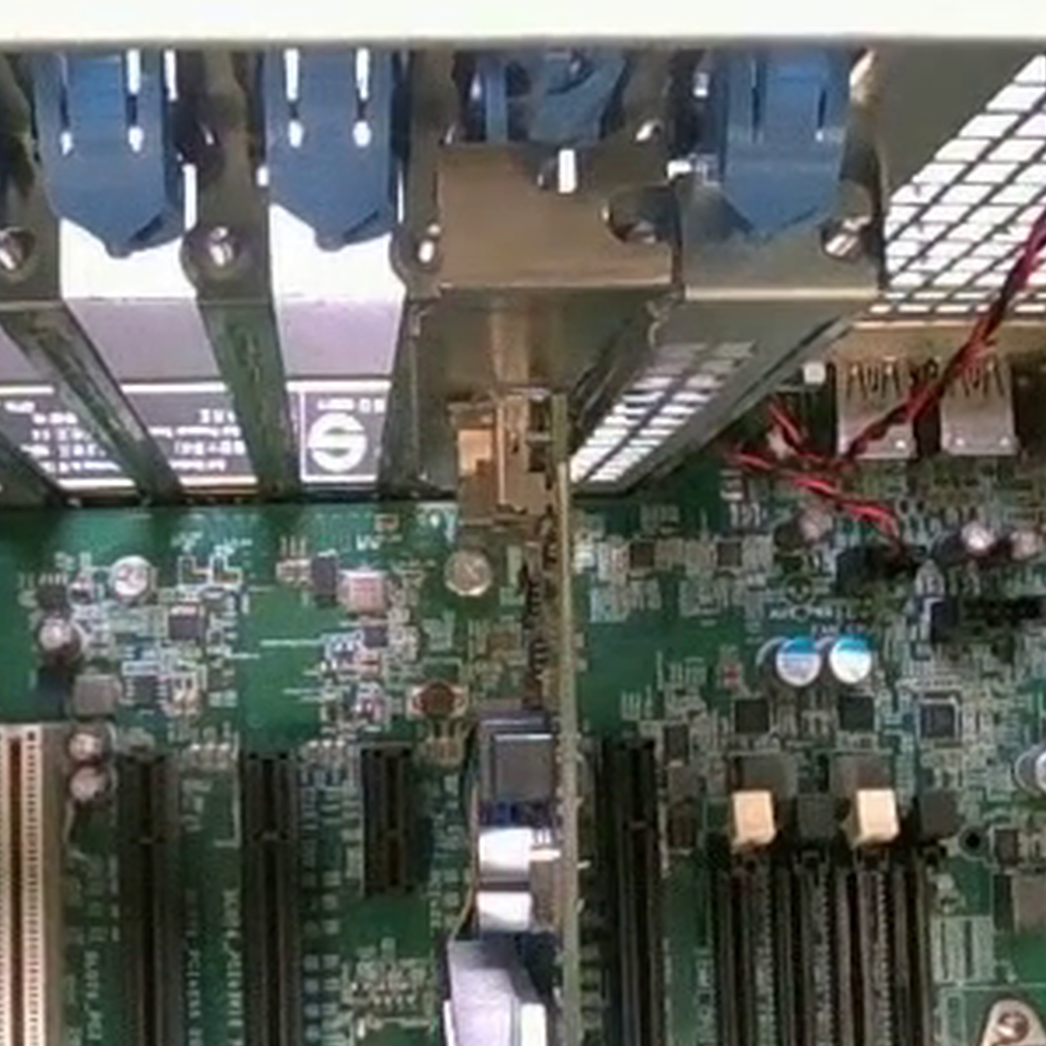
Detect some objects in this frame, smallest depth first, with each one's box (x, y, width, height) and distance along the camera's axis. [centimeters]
1. blue plastic clip: [262, 49, 140, 199]; 12.0 cm
2. blue plastic clip: [24, 49, 161, 206]; 12.0 cm
3. blue plastic clip: [703, 49, 147, 189]; 12.1 cm
4. blue plastic clip: [511, 49, 115, 98]; 12.3 cm
5. blue capacitor: [756, 637, 66, 52]; 23.6 cm

